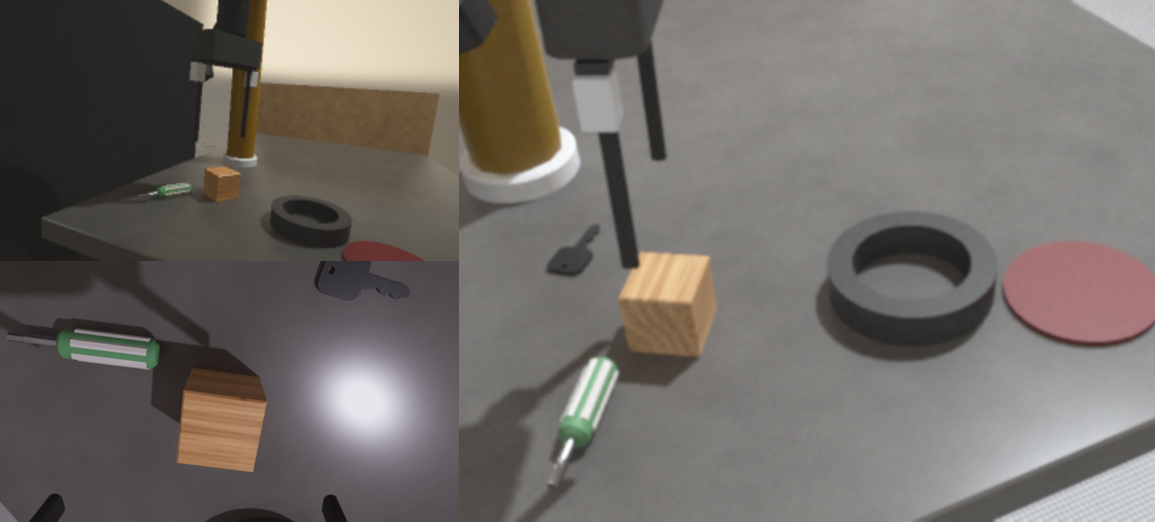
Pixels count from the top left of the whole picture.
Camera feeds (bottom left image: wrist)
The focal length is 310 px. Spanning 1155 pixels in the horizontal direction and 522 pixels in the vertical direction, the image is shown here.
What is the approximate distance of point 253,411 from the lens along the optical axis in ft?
0.542

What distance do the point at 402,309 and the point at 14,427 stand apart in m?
0.272

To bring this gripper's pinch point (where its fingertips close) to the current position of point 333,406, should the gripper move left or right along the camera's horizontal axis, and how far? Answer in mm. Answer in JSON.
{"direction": "right", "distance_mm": 86}

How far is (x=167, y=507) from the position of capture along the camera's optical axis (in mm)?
242

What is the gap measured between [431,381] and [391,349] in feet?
0.124

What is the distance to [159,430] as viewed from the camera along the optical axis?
0.219 m

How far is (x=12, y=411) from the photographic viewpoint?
0.703ft

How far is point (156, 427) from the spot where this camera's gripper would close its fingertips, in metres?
0.109

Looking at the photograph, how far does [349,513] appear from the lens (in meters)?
0.244

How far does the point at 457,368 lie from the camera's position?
0.203 m

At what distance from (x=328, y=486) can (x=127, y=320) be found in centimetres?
18.7

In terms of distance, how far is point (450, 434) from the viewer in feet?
0.722

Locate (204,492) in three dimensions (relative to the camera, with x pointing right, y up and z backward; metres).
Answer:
(-0.019, -0.077, -0.237)

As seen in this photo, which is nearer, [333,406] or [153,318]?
[153,318]

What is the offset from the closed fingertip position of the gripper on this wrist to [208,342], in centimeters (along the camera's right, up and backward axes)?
(0.0, 7.4, -8.0)

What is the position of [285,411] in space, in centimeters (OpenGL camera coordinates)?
(3.9, -1.4, -21.4)

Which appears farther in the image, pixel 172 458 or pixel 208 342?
pixel 172 458

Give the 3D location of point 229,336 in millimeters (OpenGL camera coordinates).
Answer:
(0, 35, -196)

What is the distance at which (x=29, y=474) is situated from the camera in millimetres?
232

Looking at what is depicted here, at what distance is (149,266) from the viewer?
182mm

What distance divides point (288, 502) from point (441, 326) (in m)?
0.161

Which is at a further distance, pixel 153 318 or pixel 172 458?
pixel 172 458

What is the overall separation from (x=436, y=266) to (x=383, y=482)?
152mm

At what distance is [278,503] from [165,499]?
8.9 centimetres
